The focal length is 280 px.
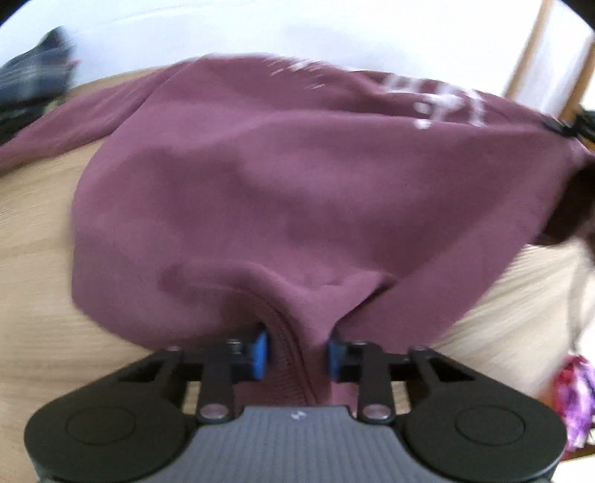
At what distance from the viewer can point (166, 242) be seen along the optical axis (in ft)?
0.52

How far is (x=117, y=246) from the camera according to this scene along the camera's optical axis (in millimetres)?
154

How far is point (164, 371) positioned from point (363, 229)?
0.14 meters

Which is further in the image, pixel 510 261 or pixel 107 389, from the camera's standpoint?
pixel 510 261

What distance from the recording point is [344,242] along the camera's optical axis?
0.560 ft

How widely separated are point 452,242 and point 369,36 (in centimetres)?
73.8

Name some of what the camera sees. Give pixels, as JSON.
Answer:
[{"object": "maroon sweatshirt", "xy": [305, 186]}, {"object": "bamboo-mat table", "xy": [41, 260]}]

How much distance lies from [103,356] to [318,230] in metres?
0.18

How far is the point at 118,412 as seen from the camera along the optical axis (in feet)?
0.15

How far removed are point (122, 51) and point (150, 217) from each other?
63.5cm

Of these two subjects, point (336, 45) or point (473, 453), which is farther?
point (336, 45)

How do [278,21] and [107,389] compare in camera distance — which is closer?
[107,389]

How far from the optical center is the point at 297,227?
0.575ft

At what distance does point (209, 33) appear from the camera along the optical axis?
479mm

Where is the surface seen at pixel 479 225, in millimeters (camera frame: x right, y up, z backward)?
(106, 17, -141)

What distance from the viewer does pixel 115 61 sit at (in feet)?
1.43

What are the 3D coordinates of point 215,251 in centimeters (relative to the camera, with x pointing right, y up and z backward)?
(-5.3, 0.1, -16.2)

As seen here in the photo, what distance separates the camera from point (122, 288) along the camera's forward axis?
0.15 meters
